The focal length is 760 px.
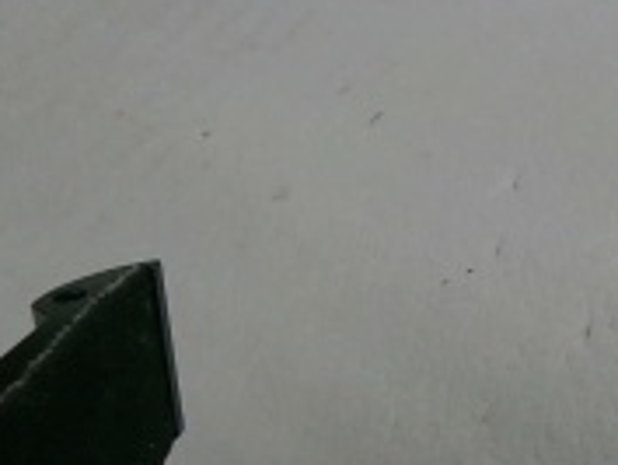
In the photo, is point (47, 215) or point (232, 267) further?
point (47, 215)

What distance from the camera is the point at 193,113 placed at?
21.1 cm

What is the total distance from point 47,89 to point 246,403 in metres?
0.12

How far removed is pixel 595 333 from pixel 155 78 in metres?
0.14

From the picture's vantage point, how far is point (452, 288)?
0.16 meters

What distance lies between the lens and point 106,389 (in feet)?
0.27

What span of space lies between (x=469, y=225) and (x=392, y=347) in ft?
0.11

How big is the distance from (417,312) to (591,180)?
0.173 feet

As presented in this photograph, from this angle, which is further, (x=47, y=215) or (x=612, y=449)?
(x=47, y=215)

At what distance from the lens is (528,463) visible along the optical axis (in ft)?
0.43

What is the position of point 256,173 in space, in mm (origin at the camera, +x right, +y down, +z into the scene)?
(-12, -14, 192)

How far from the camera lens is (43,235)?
0.19 meters

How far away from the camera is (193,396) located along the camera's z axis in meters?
0.16

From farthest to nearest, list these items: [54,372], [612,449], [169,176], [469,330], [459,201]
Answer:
[169,176], [459,201], [469,330], [612,449], [54,372]

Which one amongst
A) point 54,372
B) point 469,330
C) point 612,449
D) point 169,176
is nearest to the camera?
point 54,372

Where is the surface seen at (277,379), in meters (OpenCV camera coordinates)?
(-0.006, 0.030, 0.156)

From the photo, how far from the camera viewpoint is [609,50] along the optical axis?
19.3cm

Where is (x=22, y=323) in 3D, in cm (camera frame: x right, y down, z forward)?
(-6.1, 2.0, 17.9)

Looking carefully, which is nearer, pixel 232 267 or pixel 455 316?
pixel 455 316

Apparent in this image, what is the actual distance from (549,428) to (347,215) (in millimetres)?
69

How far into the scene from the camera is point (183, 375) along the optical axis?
16.1 cm

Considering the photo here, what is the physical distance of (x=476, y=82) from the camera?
0.643ft

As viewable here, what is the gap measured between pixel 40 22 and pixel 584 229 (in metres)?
0.18
